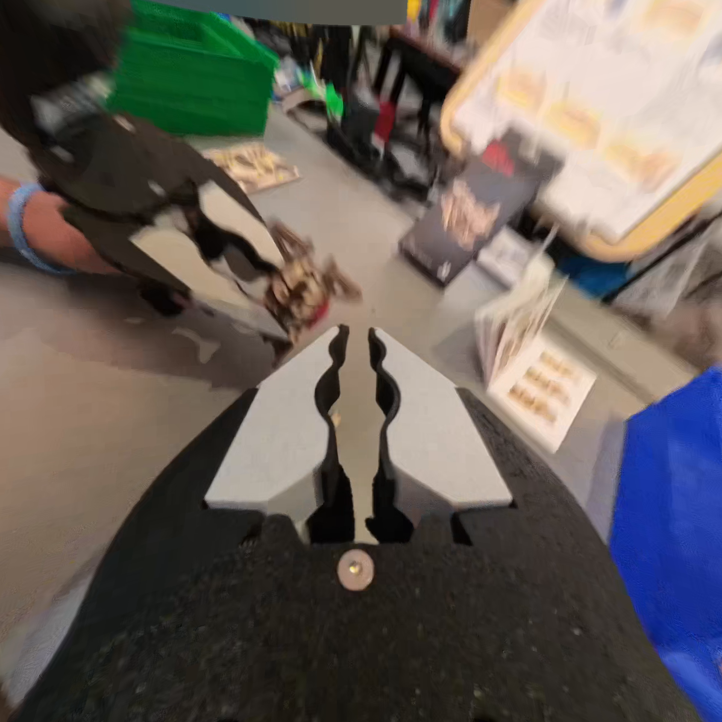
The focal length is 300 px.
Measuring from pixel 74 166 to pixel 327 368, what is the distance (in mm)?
185

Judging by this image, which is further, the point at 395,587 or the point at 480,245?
the point at 480,245

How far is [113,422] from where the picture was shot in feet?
0.670

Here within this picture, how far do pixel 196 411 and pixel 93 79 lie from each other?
7.44 inches

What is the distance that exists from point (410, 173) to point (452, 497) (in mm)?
642

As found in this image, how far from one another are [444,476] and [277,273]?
0.167 meters

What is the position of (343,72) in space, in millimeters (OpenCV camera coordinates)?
(-75, -1235, 1296)

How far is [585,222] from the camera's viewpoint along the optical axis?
0.376m

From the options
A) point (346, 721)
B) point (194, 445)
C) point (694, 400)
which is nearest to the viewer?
point (346, 721)

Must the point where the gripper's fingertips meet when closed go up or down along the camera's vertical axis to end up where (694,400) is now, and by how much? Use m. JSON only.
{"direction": "down", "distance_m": 0.055}

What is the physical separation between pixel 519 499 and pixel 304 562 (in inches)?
1.77

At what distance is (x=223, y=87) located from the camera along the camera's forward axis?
1.383ft

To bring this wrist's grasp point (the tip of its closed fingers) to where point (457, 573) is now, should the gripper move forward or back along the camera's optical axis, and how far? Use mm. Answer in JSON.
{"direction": "back", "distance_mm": 103}

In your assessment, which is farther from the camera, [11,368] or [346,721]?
[11,368]

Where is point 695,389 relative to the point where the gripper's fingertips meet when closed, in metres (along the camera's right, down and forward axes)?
(0.344, 0.044, 0.159)

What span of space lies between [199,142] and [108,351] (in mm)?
375

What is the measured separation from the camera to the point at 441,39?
2.153 meters

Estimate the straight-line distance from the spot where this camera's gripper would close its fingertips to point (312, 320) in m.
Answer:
0.069

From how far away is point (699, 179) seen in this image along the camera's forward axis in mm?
341

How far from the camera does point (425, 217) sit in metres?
0.413

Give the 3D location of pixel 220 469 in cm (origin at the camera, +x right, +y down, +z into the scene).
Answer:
(-3.2, 2.5, 7.0)

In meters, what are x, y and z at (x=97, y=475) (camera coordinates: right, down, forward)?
(-0.161, 0.070, 0.185)

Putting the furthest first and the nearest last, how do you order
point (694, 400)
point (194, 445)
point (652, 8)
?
point (652, 8) → point (694, 400) → point (194, 445)

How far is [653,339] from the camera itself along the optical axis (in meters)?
2.000

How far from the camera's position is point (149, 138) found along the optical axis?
183 mm

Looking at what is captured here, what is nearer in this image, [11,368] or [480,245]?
[11,368]

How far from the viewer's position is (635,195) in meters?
0.363
